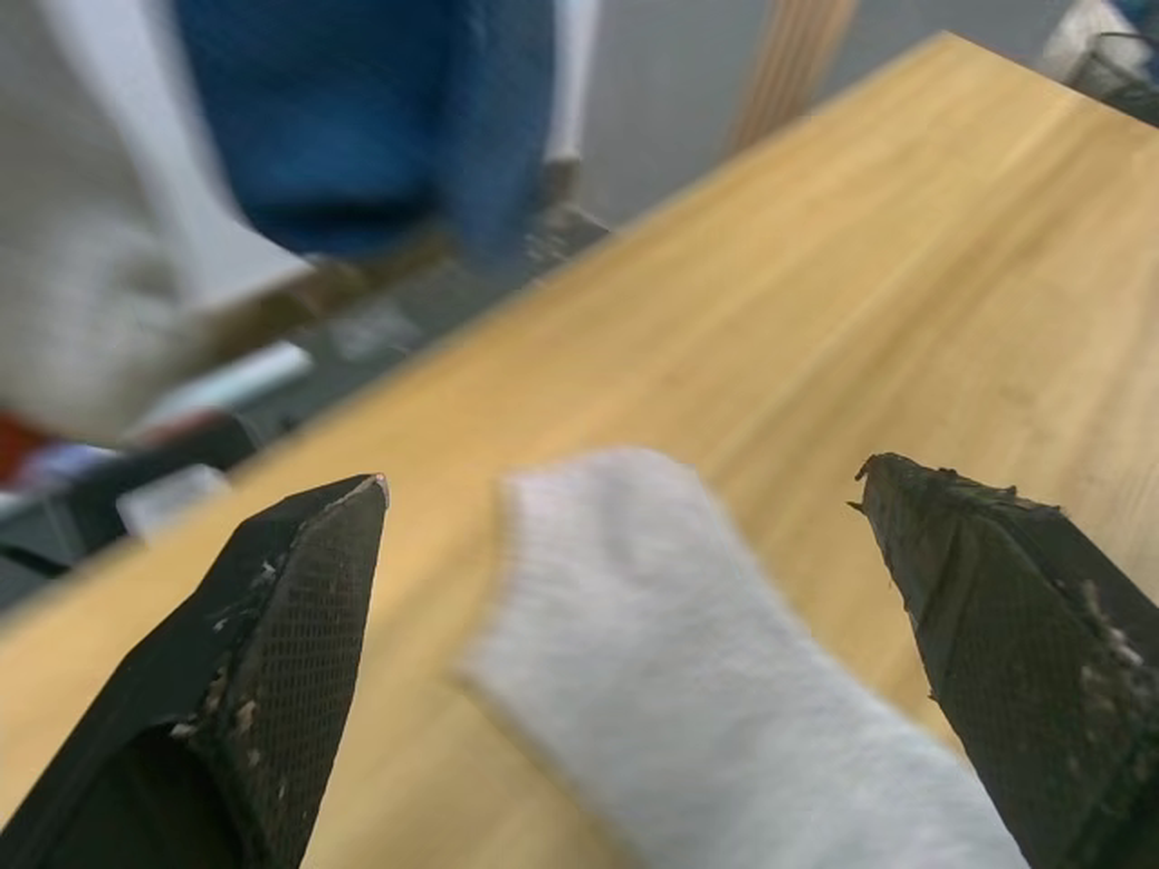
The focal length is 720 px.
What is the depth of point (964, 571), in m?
0.08
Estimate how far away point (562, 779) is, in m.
0.19
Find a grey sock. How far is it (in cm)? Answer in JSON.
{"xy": [641, 650], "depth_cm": 20.5}
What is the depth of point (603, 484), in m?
0.23
